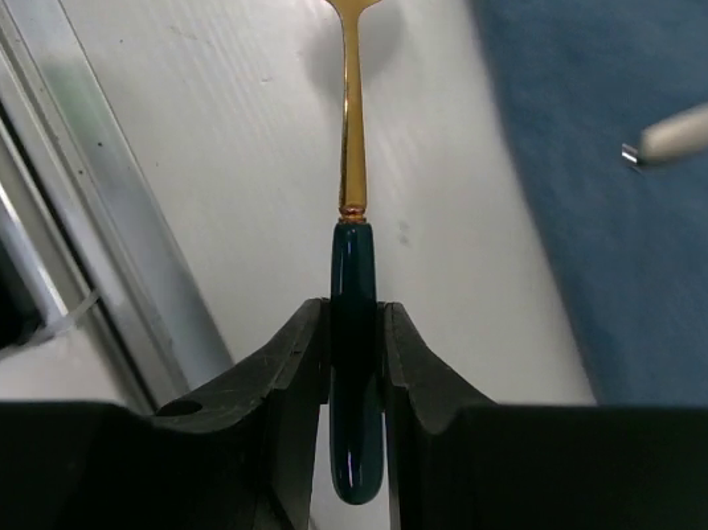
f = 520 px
Measured point to point, the surface at (606, 46) and the gold spoon seen at (352, 93) are 118 mm apart.
The distance from the surface at (371, 210) to the surface at (604, 65) is 105 mm.
From the lens, the surface at (385, 42) is about 194 mm away.
